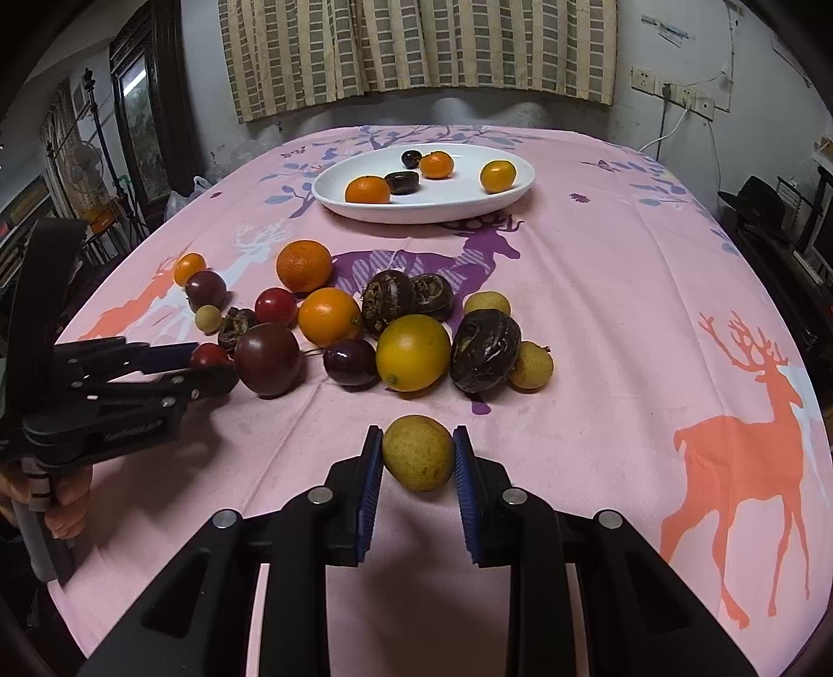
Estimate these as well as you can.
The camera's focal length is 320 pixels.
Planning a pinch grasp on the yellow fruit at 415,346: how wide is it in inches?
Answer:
roughly 1.4 inches
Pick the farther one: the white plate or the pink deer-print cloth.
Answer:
the white plate
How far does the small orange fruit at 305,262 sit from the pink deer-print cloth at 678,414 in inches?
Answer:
roughly 10.4 inches
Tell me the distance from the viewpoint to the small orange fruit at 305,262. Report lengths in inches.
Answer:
roughly 8.6 inches
